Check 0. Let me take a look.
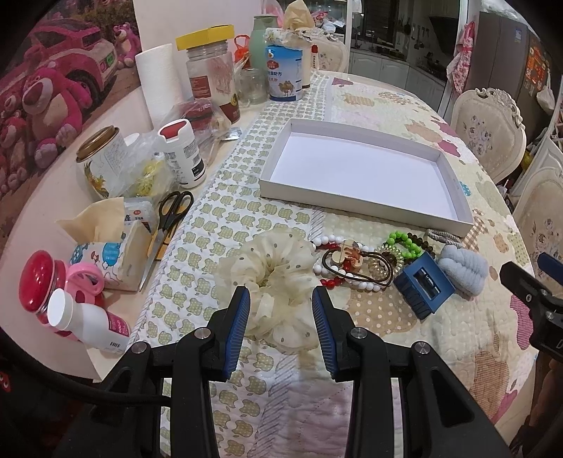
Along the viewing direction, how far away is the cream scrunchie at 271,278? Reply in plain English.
Roughly 212 mm.
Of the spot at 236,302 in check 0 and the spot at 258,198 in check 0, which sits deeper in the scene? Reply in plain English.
the spot at 258,198 in check 0
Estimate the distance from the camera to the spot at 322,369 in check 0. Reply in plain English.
Maybe 182 mm.
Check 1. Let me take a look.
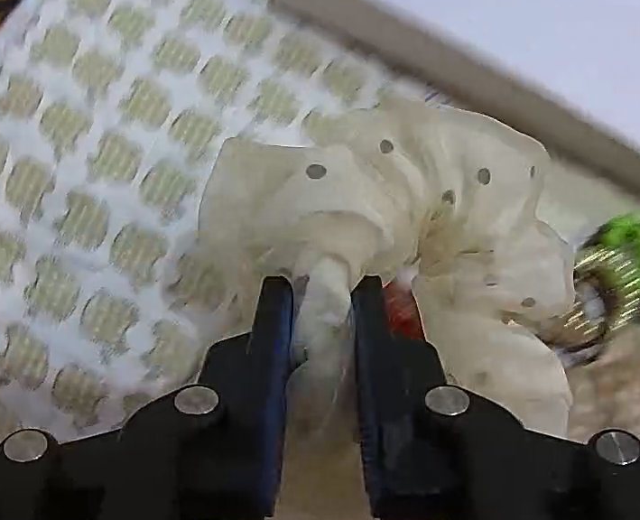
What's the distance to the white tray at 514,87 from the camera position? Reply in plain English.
222 mm, roughly.
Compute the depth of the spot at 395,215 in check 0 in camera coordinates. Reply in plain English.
About 264 mm from the camera.
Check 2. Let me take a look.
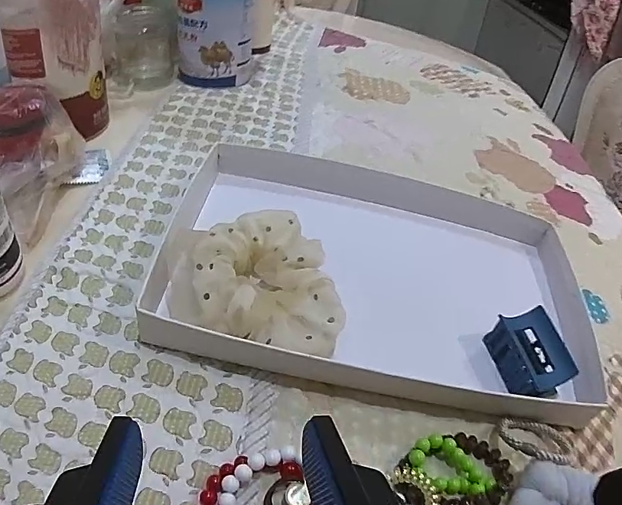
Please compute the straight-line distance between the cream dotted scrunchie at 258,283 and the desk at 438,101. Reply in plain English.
~505 mm
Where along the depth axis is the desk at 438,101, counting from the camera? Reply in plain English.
679 mm, roughly.
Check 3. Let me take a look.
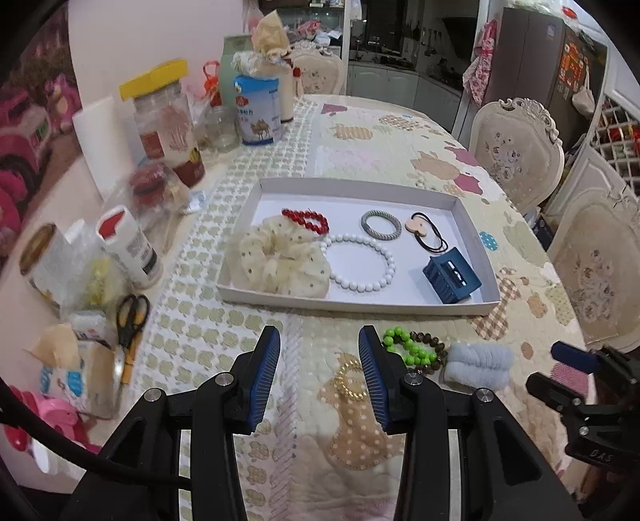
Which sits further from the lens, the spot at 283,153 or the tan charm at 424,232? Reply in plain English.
The farther one is the spot at 283,153.
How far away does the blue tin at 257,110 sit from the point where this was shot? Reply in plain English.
I'd say 438 mm.
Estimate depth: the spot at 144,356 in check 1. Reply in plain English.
About 177 mm.
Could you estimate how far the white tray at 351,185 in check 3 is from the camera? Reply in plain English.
372 mm or so.
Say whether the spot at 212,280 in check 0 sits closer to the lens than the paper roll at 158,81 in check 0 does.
Yep.
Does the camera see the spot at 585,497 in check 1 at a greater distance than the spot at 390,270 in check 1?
Nope.
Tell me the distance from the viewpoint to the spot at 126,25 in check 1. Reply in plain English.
200 mm, roughly.
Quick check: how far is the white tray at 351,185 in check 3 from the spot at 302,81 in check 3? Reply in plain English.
Around 1264 mm.
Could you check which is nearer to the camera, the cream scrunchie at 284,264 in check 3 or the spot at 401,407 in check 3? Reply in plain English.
The spot at 401,407 in check 3 is nearer.
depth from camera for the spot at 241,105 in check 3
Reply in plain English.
The spot at 241,105 in check 3 sits about 427 mm away.
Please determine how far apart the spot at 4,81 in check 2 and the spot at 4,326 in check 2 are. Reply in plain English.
Roughly 275 mm in a straight line.
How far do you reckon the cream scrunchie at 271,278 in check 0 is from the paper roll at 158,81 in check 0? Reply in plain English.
I get 428 mm.
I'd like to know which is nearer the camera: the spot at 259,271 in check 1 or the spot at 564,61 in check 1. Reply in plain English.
Going with the spot at 259,271 in check 1.
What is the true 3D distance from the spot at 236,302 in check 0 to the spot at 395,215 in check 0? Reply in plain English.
248 mm
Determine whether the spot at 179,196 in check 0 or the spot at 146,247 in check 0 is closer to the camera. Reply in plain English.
The spot at 146,247 in check 0 is closer.
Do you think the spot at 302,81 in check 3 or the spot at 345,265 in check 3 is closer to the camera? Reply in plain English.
Going with the spot at 345,265 in check 3.
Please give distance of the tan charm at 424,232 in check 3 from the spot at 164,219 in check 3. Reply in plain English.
Just about 399 mm.
